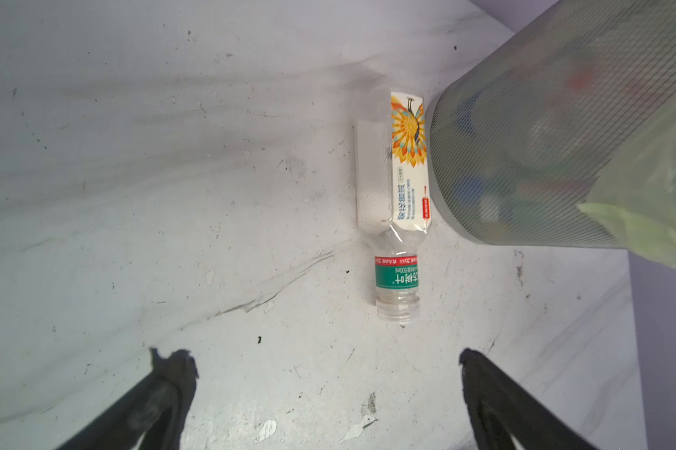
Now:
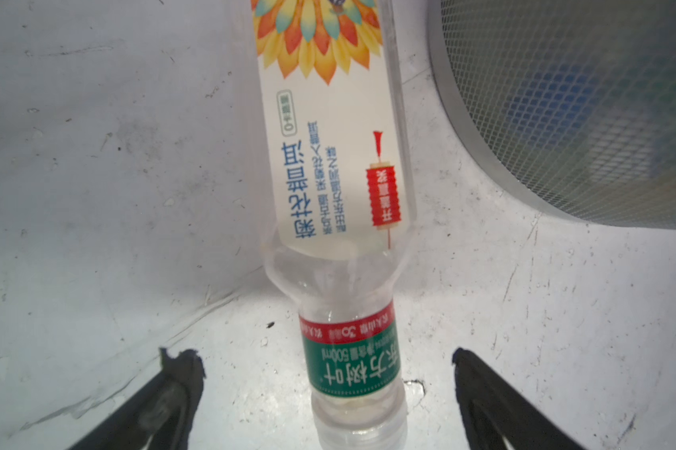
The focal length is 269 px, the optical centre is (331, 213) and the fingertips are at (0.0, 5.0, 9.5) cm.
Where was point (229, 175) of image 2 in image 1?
[334, 192]
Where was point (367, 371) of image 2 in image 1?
[412, 278]
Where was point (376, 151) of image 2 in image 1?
[424, 193]
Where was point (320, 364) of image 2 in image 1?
[393, 275]
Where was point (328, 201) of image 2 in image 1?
[411, 207]
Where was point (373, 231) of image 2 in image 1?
[422, 220]
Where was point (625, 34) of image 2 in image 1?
[492, 171]
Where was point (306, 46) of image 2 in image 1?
[408, 154]
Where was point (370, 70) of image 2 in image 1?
[424, 166]
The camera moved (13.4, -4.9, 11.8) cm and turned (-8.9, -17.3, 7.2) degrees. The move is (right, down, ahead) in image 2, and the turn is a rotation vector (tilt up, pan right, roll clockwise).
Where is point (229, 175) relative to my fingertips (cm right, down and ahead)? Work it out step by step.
Same point in image 1: (334, 192)
Lens distortion: small
Corrected for the turn = (334, 192) rotated by (8.9, 17.3, -7.2) degrees = (413, 141)
Disparity in x = 413 - 229 = 184 px
Pixels from centre = 413 - 331 = 82 px
Depth = (focal length * move right - pixels from centre * move ahead) / disparity = (269 * 13.4 - 82 * 11.8) / 184 = (3604.6 - 967.6) / 184 = 2637 / 184 = 14.3 cm
Right of the camera = (x - centre x) * depth / focal length = (229 - 331) * 14.3 / 269 = -5.4 cm
Down from the camera = (y - centre y) * depth / focal length = (175 - 213) * 14.3 / 269 = -2.0 cm
Offset = (right, down, depth) - fingertips = (-5.4, -2.0, 14.3) - (0.0, 5.0, 9.5) = (-5.4, -7.0, 4.8) cm
Would closing now pinch that exact spot? no
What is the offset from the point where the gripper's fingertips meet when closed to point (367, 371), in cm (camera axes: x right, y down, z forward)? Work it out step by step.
Same point in image 1: (412, 278)
Lens distortion: small
Corrected for the turn = (412, 278) rotated by (8.9, 17.3, -7.2) degrees = (516, 224)
Disparity in x = 516 - 367 = 149 px
Pixels from centre = 516 - 331 = 185 px
Depth = (focal length * move right - pixels from centre * move ahead) / disparity = (269 * 13.4 - 185 * 11.8) / 149 = (3604.6 - 2183) / 149 = 1421.6 / 149 = 9.5 cm
Right of the camera: about 1.3 cm
Down from the camera: about 5.3 cm
Offset = (right, down, depth) - fingertips = (1.3, 5.3, 9.5) - (0.0, 5.0, 9.5) = (1.3, 0.3, 0.0) cm
Would closing now pinch that exact spot? yes
